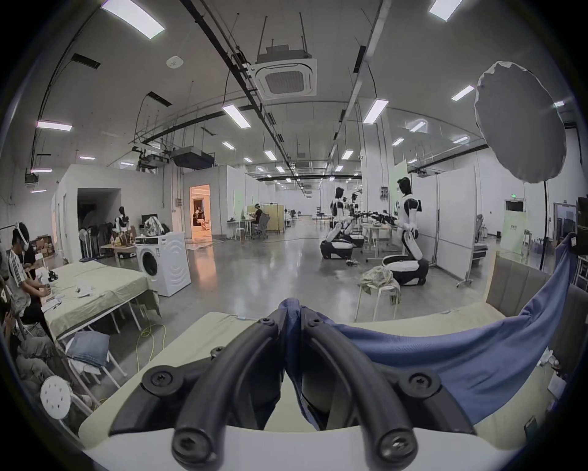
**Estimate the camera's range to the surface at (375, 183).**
That's 213.8 in.

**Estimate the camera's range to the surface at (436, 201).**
That's 103.3 in.

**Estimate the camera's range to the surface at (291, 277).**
That's 116.0 in.

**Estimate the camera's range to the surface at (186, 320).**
That's 59.6 in.

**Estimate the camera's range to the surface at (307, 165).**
That's 329.0 in.

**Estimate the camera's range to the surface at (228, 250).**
That's 195.4 in.

